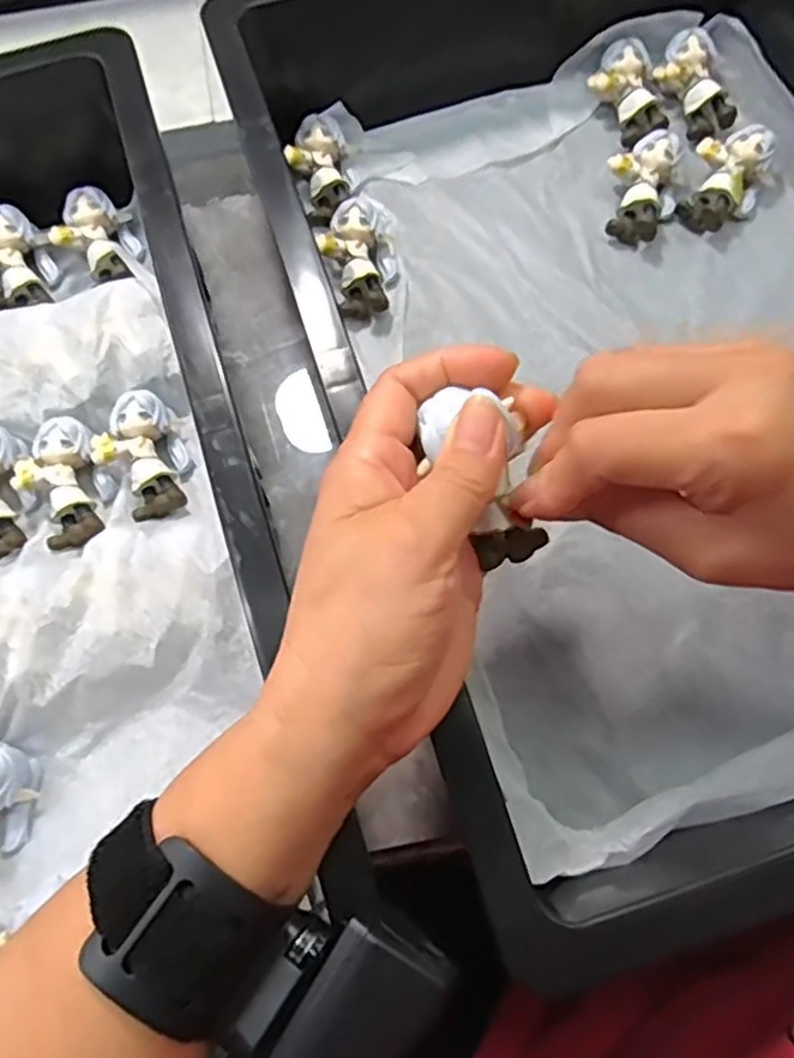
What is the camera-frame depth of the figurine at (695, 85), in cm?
42.0
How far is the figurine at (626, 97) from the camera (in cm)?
42.0
